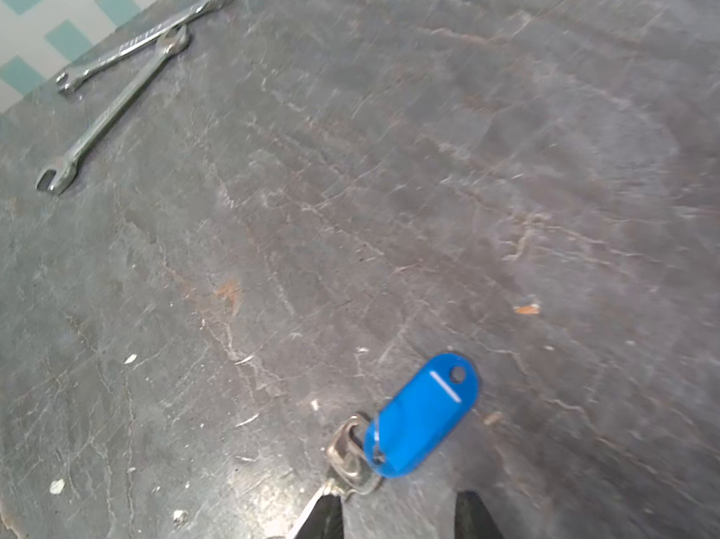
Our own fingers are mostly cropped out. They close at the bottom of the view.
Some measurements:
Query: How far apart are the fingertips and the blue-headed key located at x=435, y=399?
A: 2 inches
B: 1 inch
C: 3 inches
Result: A
